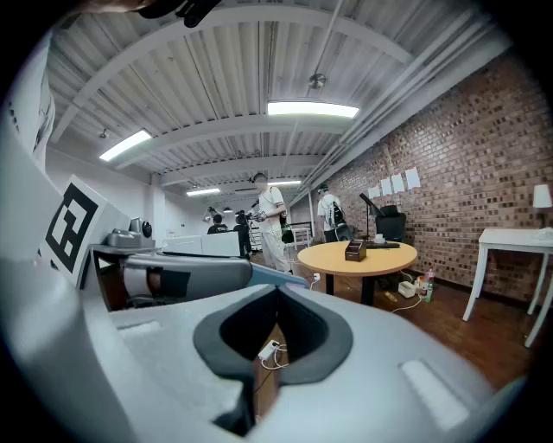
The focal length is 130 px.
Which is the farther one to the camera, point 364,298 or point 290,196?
point 290,196

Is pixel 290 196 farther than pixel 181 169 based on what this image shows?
Yes

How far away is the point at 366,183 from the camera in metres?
2.424

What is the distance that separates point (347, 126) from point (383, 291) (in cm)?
293.1

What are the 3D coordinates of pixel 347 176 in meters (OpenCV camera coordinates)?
(1.821, -1.121, 3.056)

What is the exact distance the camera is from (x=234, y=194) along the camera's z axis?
535.5 cm

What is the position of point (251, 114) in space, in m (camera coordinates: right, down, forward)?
(-0.458, -1.881, 1.931)

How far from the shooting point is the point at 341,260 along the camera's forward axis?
833 mm

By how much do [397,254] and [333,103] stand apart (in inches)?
68.27

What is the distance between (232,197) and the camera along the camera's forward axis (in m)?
5.346

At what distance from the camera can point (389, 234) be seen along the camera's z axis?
161.4cm

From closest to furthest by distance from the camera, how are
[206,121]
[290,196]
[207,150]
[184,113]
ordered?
[184,113] → [206,121] → [207,150] → [290,196]

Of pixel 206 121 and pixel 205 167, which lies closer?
pixel 206 121

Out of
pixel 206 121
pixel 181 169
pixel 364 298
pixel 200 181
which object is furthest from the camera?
pixel 200 181

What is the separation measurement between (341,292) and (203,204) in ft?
20.334

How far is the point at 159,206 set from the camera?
3267 mm

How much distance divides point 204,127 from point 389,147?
10.703ft

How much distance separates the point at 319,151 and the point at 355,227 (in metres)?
2.353

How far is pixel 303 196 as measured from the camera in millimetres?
5406

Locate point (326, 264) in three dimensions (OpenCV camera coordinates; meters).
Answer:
(0.324, 0.294, 0.814)

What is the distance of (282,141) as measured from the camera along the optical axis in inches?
114.05

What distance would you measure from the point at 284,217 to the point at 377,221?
4.954 ft

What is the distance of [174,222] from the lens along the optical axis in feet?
13.537
